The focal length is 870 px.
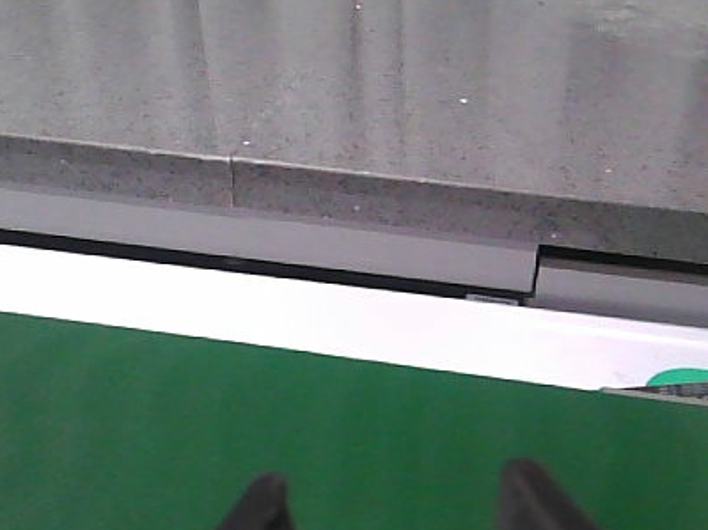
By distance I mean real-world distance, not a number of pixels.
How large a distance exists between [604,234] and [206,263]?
0.29m

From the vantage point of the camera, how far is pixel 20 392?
42.8 centimetres

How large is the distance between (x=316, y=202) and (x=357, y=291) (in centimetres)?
7.3

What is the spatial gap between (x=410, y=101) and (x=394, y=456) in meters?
0.38

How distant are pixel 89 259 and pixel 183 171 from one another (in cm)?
11.4

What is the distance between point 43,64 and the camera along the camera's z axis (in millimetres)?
752

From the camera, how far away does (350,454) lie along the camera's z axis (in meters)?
0.39

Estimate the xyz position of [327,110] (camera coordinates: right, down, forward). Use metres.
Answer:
(-0.020, -0.119, 0.676)

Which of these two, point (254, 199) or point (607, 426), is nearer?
point (607, 426)

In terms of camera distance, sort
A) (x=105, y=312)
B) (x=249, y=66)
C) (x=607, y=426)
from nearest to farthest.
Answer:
(x=607, y=426)
(x=105, y=312)
(x=249, y=66)

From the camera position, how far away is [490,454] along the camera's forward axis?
0.39 m

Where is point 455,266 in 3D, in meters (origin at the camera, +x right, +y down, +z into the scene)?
(0.072, 0.001, 0.615)

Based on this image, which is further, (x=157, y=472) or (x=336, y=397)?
(x=336, y=397)

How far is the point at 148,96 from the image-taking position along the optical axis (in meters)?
0.69

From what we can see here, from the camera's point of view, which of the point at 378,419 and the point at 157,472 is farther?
the point at 378,419

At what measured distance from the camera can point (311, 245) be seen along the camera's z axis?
63.1 centimetres

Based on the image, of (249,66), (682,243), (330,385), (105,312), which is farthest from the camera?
(249,66)

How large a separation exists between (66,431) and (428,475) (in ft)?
0.55

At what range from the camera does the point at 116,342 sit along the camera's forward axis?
46.1 cm

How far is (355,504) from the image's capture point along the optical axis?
1.200 feet

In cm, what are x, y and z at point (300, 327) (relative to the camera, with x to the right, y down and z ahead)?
(-3.6, 4.2, 59.0)

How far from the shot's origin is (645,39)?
86.4 cm

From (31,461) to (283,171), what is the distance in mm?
271
